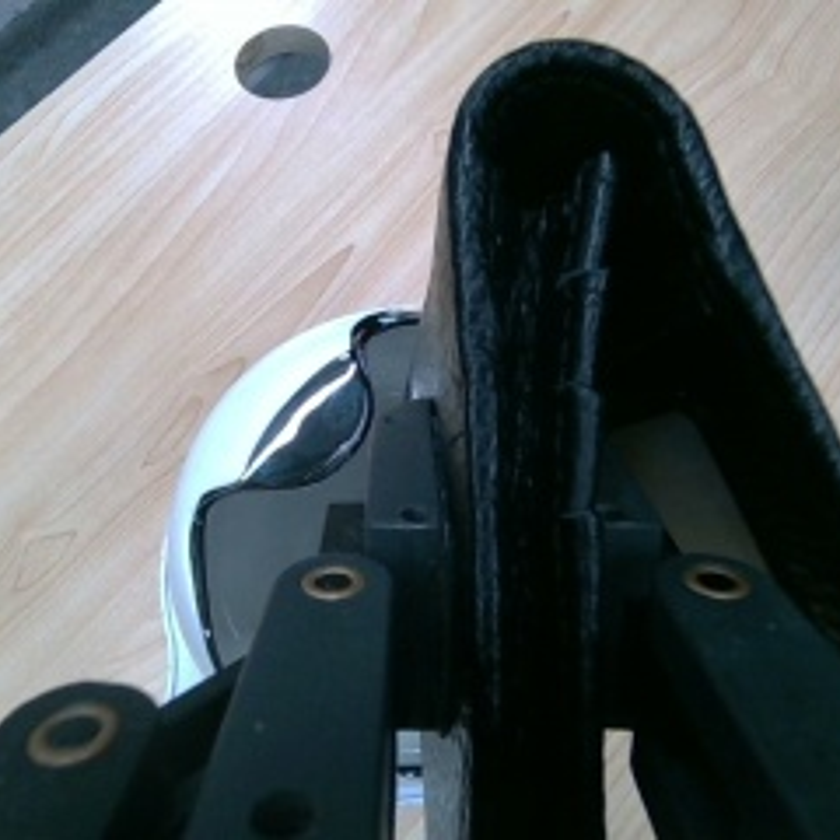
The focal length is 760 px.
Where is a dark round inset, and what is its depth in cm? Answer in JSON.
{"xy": [281, 64], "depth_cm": 38.6}
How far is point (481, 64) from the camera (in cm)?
37.8
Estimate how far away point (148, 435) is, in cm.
31.9
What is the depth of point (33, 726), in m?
0.061
